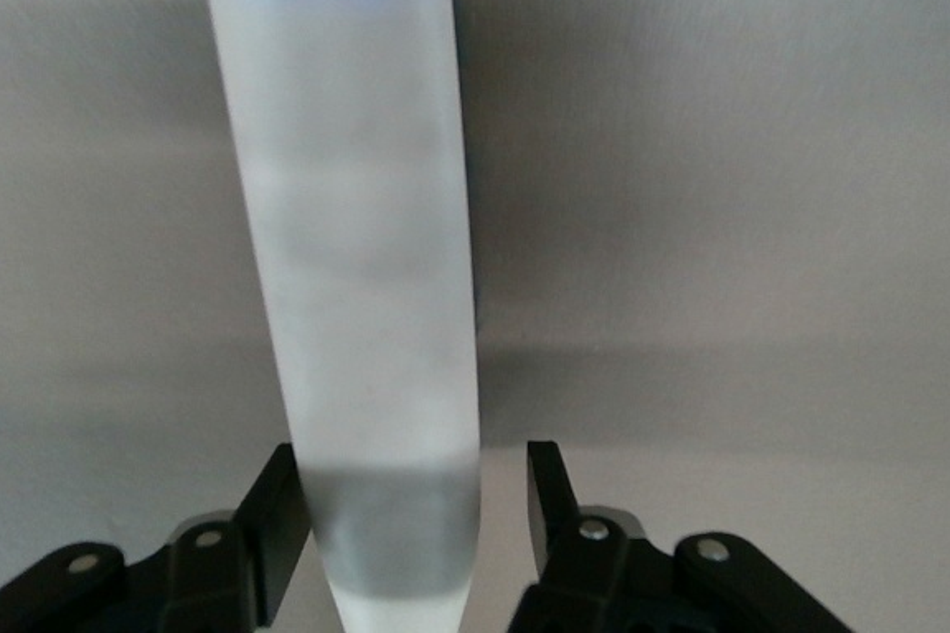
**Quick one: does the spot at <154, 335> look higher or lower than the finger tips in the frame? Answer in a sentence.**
The spot at <154, 335> is higher in the frame.

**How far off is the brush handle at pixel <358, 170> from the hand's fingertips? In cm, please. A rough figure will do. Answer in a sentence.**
Distance from the claw tips to the brush handle at pixel <358, 170> is estimated at 9 centimetres.

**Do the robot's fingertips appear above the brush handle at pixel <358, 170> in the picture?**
No.

